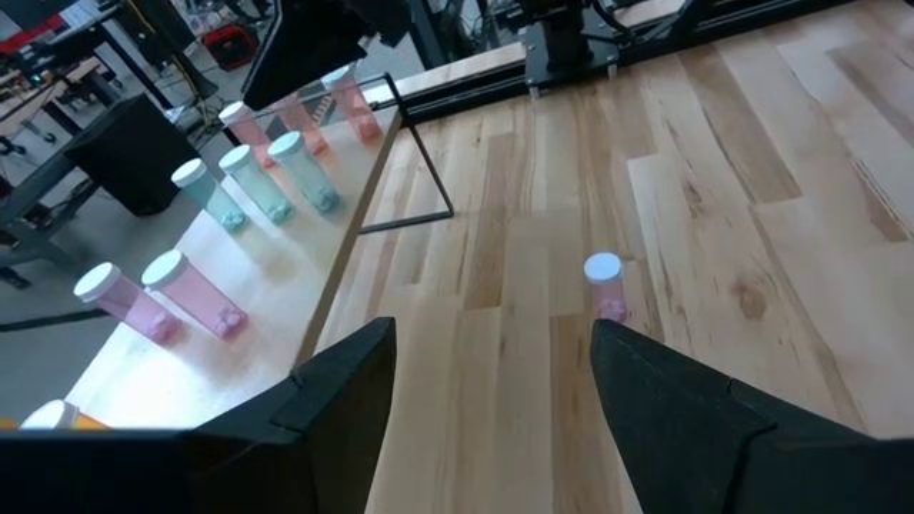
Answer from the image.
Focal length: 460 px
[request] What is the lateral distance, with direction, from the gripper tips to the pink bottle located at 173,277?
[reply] left by 181 millimeters
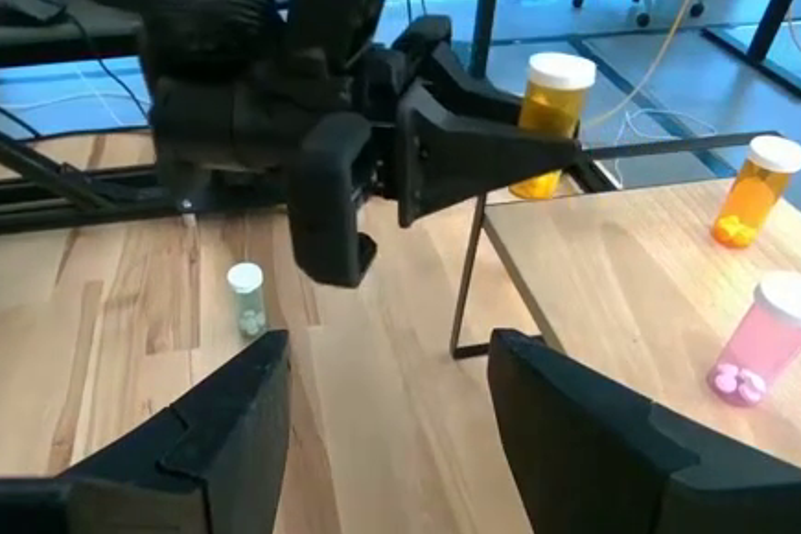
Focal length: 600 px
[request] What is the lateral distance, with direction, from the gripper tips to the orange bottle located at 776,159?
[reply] right by 221 millimeters
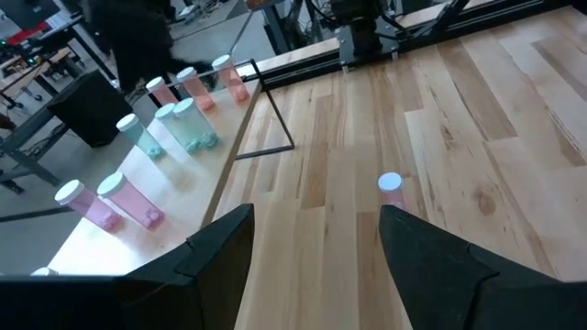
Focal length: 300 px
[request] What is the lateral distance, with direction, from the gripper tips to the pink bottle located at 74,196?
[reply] left by 236 millimeters
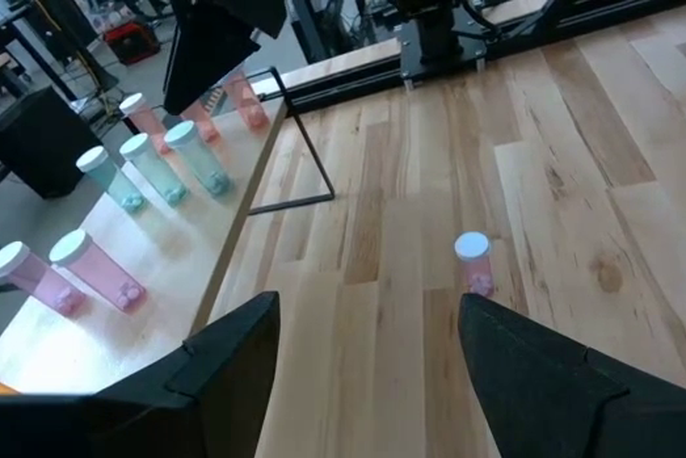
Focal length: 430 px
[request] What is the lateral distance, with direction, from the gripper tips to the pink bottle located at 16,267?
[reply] left by 238 millimeters
